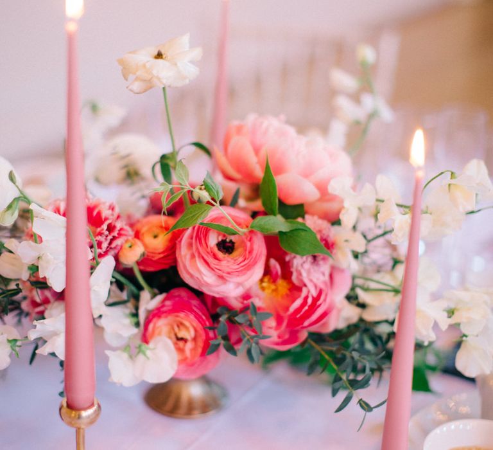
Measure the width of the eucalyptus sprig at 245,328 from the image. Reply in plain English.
Close to 5.4 cm.
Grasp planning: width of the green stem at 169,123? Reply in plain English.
Close to 0.3 cm.
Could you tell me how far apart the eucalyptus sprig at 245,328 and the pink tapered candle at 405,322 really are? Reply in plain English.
Roughly 16.2 cm in a straight line.
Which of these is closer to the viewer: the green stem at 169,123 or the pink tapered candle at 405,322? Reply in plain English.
It's the pink tapered candle.
